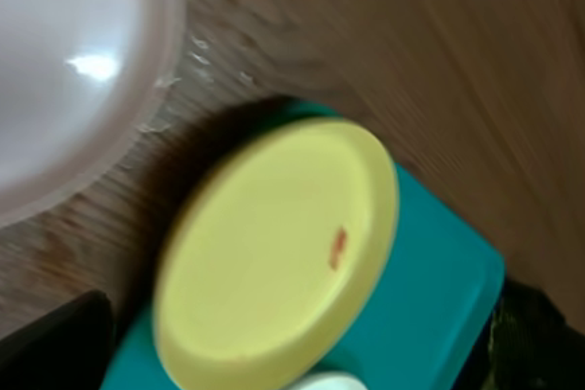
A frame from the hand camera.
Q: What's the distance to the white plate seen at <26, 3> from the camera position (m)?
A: approx. 0.175 m
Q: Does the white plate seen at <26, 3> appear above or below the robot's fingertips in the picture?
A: above
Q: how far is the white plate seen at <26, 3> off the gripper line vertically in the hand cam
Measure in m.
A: 0.052 m up
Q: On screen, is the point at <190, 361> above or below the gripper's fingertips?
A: below
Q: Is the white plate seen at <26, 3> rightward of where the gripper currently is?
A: no
